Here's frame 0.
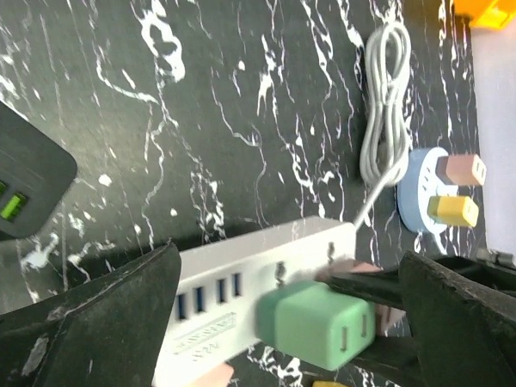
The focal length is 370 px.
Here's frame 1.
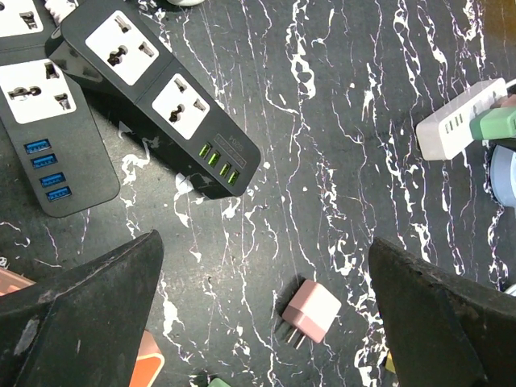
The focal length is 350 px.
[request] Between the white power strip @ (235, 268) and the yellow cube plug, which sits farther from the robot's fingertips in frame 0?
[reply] yellow cube plug
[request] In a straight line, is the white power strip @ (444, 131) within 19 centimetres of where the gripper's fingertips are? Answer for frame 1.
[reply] no
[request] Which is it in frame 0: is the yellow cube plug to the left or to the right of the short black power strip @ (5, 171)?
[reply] right
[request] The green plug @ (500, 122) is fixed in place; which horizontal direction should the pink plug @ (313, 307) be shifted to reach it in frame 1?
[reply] right
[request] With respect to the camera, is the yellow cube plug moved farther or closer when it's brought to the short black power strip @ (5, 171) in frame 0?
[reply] closer
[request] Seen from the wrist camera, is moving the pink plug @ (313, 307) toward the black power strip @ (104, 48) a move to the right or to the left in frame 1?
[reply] left
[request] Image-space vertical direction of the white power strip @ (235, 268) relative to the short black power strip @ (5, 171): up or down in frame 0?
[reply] down
